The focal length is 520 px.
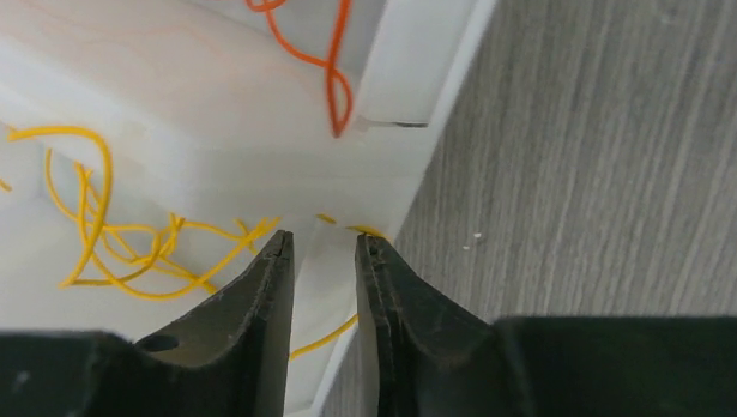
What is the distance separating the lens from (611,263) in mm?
167

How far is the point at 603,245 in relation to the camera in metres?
0.166

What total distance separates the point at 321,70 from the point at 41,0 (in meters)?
0.087

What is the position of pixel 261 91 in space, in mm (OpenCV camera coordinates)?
(-30, -33, 142)

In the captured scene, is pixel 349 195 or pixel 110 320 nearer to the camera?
pixel 349 195

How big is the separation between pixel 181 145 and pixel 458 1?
7.3cm

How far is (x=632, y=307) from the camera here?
17.2cm

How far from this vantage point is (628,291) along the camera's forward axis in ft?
0.557

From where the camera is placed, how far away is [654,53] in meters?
0.137

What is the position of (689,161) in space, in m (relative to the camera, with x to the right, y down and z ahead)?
(0.089, -0.013, 0.147)

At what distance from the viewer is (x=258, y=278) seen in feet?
0.344

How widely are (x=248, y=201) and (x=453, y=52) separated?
0.063m

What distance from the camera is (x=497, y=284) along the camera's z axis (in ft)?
0.605

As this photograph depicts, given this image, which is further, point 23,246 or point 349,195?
point 23,246

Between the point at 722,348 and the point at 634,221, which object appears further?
the point at 634,221

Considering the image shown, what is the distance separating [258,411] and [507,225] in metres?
0.113

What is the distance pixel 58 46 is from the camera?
0.430ft

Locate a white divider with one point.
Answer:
(195, 95)
